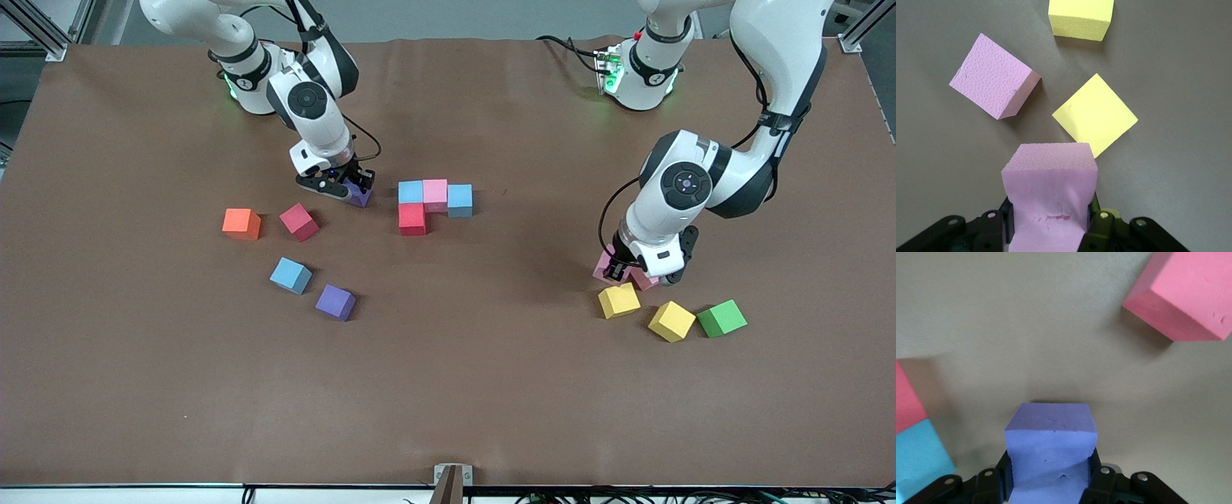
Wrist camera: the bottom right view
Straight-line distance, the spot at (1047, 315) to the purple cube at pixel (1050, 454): 11.7 centimeters.
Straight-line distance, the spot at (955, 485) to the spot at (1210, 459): 23.3 centimeters.
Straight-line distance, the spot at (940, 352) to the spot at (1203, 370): 24.8 centimeters.
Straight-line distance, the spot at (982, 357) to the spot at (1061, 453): 11.6 centimeters.
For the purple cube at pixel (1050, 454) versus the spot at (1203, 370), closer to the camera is the purple cube at pixel (1050, 454).
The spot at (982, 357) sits 18.7 centimeters from the camera.
